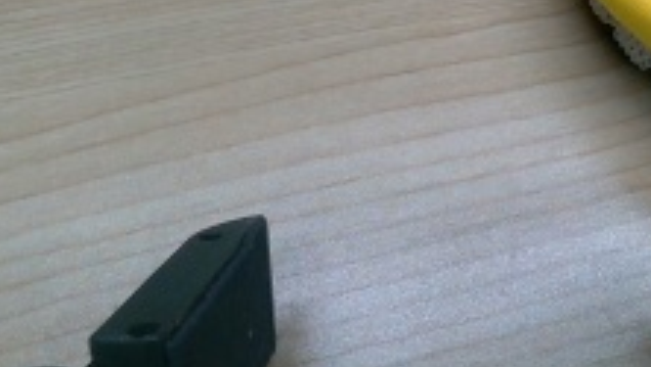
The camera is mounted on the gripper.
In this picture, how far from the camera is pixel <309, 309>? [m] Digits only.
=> 0.111
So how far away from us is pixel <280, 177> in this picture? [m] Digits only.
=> 0.126
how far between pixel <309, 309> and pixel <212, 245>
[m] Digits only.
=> 0.033
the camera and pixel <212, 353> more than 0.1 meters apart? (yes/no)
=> no
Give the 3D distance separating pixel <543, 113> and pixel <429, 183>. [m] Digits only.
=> 0.029
